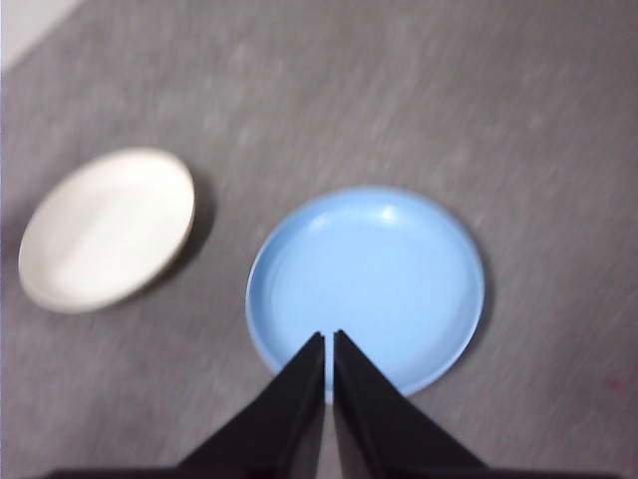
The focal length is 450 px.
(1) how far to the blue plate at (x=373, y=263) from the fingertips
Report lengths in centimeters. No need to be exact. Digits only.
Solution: 29
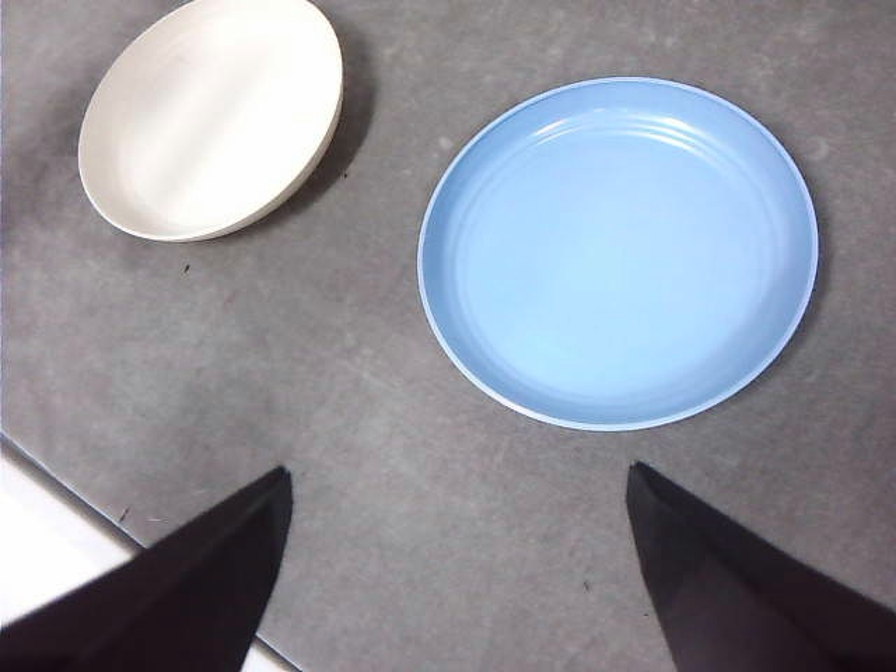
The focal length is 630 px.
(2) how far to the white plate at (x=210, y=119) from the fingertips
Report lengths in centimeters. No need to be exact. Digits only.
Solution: 41
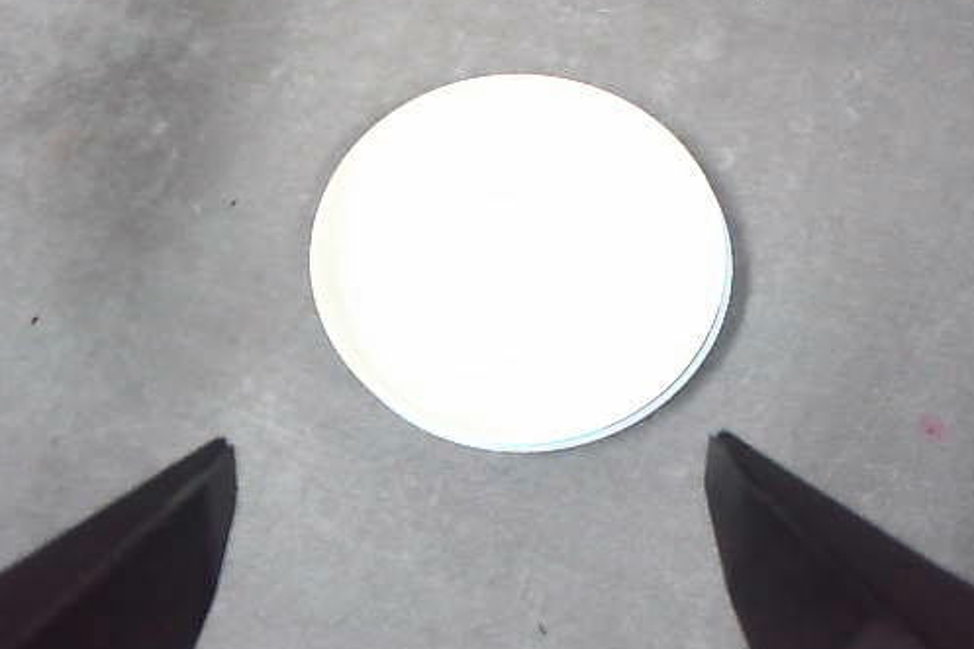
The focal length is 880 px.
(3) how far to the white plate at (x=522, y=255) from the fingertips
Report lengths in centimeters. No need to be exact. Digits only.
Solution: 34
